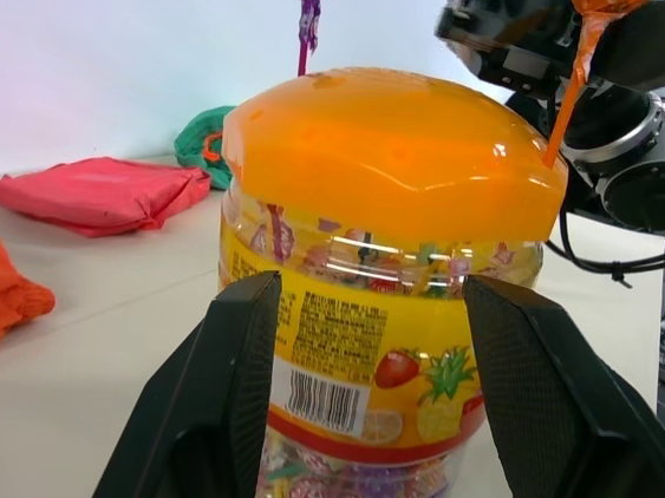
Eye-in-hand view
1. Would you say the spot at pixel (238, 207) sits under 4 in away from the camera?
No
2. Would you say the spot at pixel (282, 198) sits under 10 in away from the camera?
Yes
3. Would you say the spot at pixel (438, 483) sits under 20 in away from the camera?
Yes
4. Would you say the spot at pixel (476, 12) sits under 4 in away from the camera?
No
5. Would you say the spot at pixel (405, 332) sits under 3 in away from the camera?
No
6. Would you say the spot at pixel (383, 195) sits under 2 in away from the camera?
No
